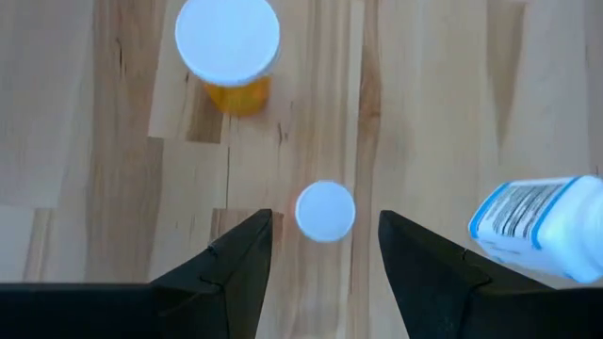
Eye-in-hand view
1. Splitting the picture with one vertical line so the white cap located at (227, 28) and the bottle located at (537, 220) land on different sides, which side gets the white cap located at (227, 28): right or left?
Left
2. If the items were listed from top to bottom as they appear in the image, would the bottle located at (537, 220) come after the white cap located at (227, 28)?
Yes
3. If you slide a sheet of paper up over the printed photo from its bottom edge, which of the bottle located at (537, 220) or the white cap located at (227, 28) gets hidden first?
The bottle
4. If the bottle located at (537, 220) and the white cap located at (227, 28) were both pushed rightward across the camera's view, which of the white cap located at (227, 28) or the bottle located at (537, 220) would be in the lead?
The bottle
